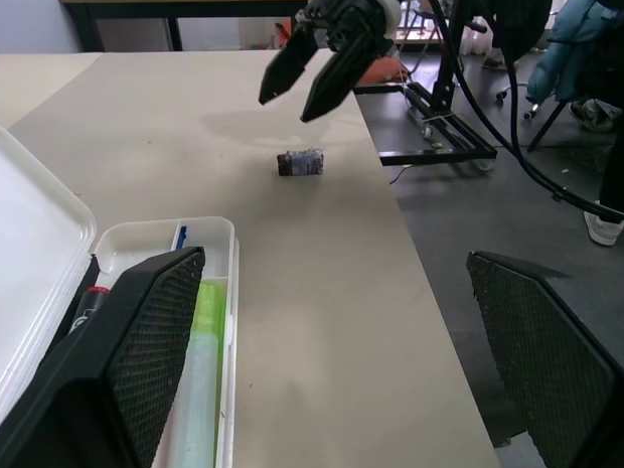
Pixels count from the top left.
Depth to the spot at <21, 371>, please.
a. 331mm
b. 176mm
b.
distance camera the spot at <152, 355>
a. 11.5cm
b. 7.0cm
b.
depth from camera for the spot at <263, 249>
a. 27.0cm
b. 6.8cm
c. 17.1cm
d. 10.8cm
a.
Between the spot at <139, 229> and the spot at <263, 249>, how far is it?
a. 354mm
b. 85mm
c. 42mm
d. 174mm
b.
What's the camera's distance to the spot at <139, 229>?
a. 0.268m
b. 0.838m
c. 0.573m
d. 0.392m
a.
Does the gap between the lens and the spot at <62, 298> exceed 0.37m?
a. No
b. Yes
a.
